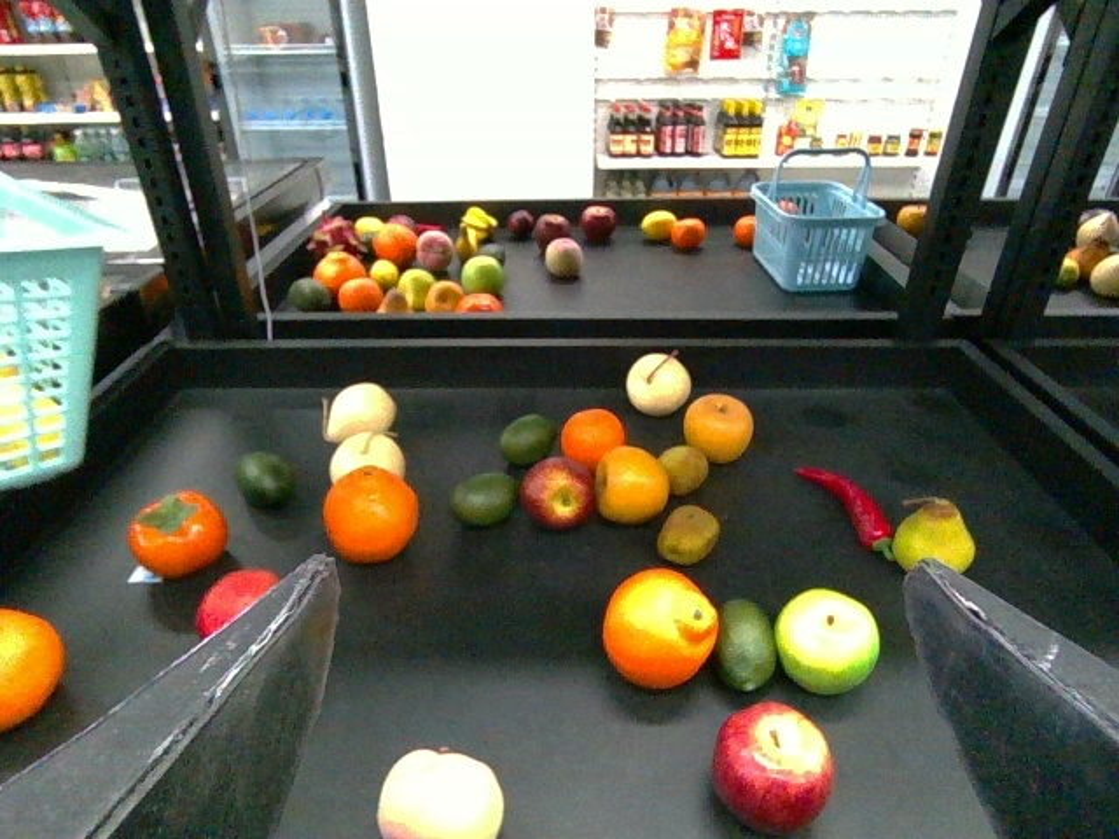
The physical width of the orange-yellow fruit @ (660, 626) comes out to 0.093 meters.
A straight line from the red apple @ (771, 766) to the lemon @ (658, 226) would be 1.418 meters long.
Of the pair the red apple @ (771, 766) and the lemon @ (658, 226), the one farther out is the lemon.
